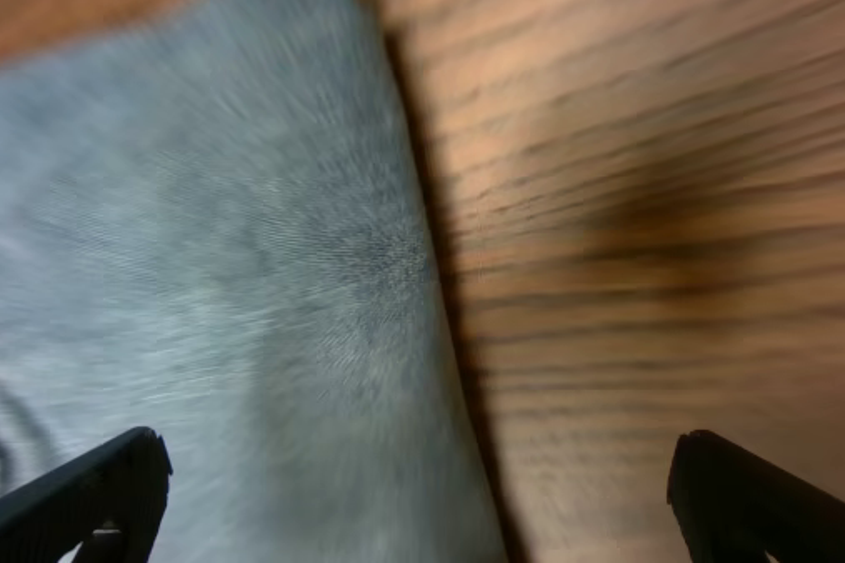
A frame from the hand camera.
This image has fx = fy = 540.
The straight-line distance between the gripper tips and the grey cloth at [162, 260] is 4 in.
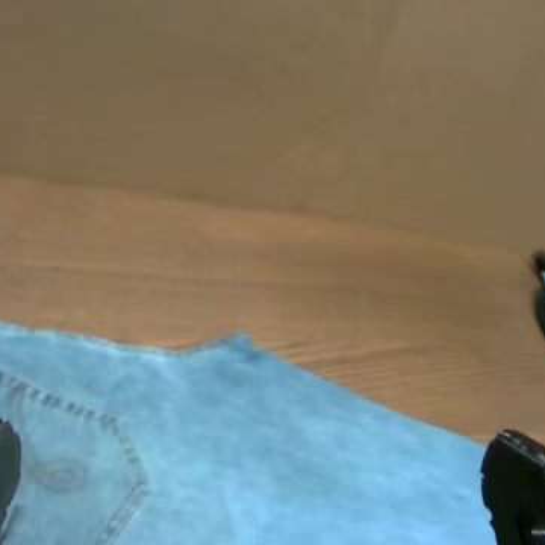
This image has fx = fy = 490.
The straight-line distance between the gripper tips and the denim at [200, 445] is 12 in.
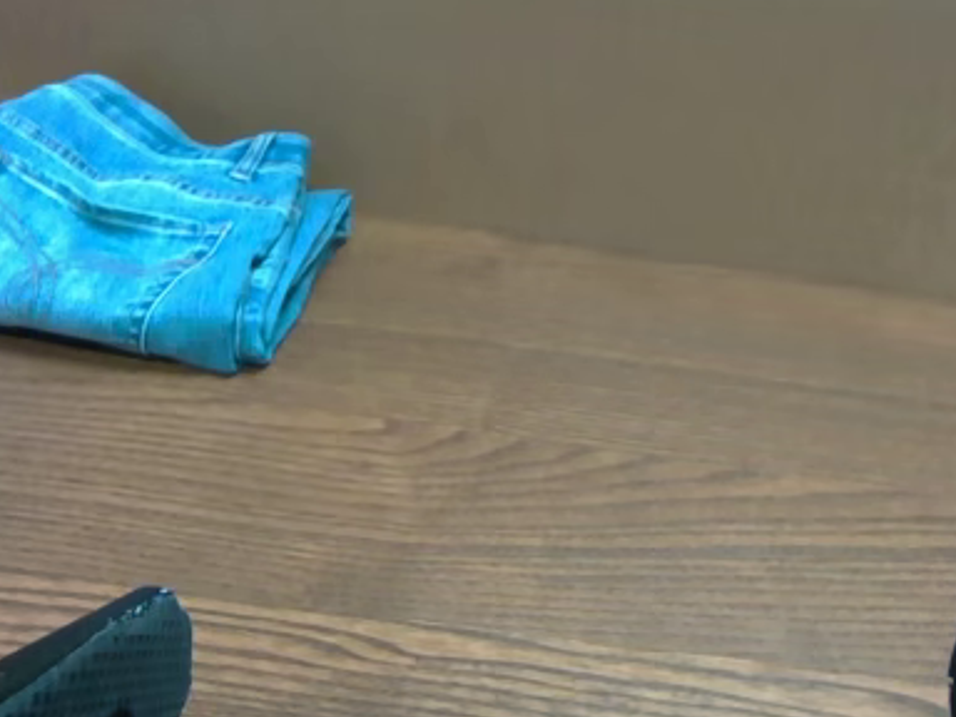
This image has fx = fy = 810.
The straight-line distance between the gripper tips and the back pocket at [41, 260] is 16 in.
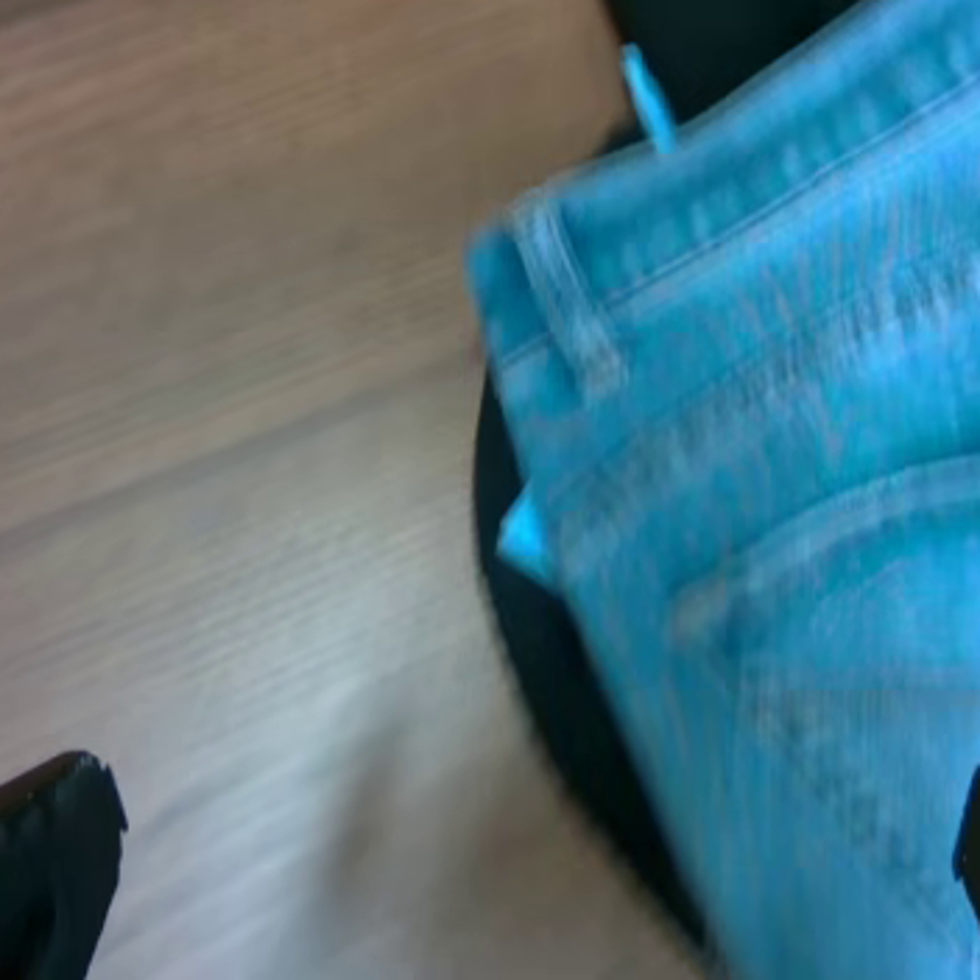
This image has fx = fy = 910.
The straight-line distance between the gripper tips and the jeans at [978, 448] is 6 in.
